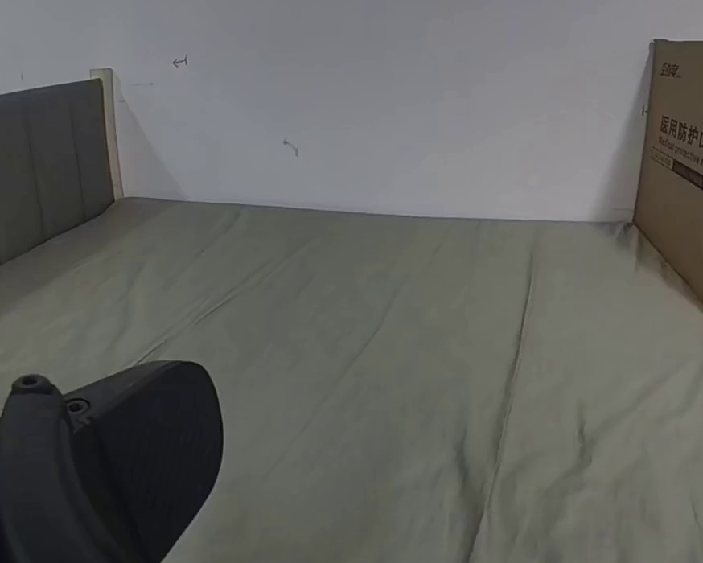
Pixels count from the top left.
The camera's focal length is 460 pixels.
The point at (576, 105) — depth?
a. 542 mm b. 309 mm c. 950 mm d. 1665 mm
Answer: c
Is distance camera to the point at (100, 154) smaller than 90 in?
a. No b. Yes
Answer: b
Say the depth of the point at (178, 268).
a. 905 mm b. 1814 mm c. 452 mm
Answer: a
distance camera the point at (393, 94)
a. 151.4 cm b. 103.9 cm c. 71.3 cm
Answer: b
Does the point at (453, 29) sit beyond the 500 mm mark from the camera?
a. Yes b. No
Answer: a
